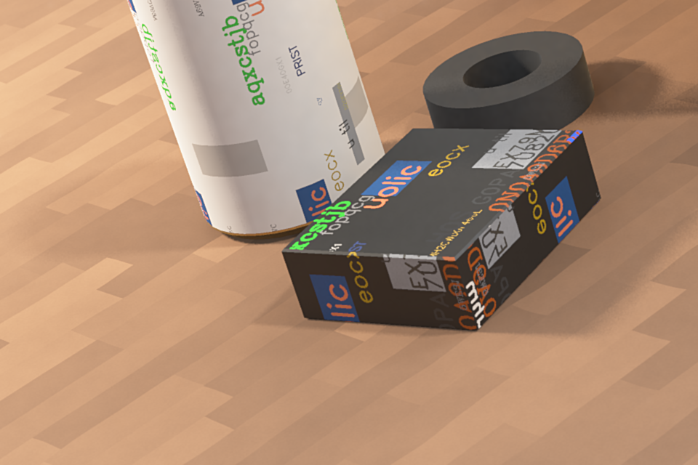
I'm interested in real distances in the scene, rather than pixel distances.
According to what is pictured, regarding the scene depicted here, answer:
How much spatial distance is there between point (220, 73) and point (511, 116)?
0.382 ft

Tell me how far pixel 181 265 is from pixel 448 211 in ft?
0.450

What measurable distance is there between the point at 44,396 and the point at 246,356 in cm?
7.6

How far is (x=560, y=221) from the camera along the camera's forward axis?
0.915 m

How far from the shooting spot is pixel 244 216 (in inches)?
38.68

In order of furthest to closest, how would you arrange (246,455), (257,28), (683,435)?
(257,28)
(246,455)
(683,435)

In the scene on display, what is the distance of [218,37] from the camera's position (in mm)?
946

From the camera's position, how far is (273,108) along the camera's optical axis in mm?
959

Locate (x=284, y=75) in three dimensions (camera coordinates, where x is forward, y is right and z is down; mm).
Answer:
(956, -24, -57)

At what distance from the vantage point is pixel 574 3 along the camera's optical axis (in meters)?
1.107

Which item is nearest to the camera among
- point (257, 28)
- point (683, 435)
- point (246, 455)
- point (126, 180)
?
point (683, 435)

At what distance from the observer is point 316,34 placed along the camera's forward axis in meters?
0.961

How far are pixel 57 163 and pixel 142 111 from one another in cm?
4.8

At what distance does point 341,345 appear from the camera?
89.7cm

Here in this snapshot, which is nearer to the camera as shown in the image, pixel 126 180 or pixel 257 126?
pixel 257 126

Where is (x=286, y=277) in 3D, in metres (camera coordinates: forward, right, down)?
(0.956, -0.023, 0.016)

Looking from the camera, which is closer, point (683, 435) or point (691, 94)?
point (683, 435)

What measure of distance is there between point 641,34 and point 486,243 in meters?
0.210

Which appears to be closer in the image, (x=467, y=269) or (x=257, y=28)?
(x=467, y=269)

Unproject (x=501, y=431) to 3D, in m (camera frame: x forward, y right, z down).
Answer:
(0.816, 0.048, 0.062)

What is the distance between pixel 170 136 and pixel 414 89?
4.30 inches

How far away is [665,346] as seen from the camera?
833mm

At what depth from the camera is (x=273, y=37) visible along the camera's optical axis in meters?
0.950
